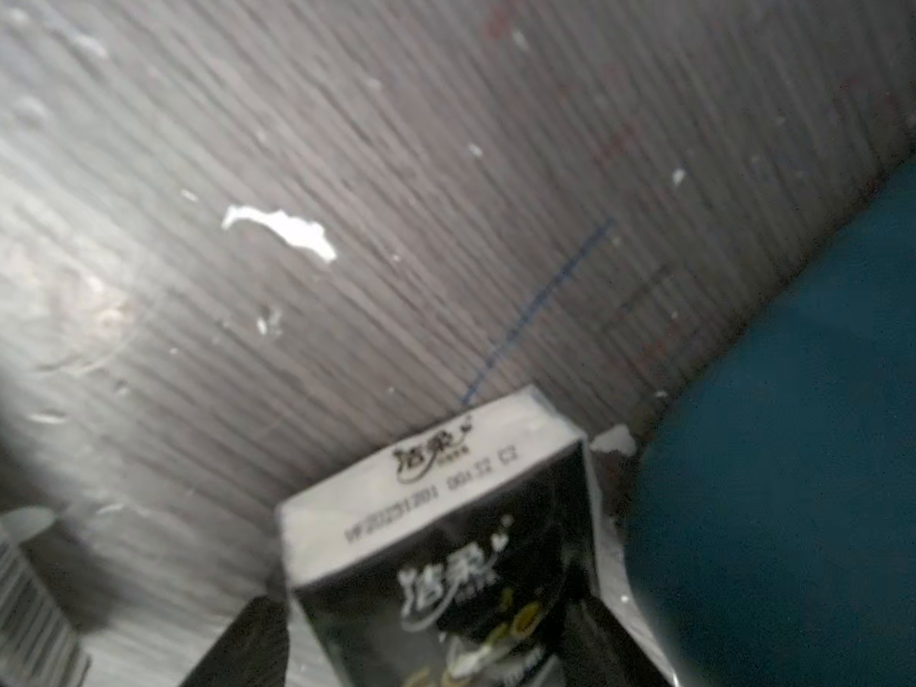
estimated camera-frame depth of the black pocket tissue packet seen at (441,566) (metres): 0.08
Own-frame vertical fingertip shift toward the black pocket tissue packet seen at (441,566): up
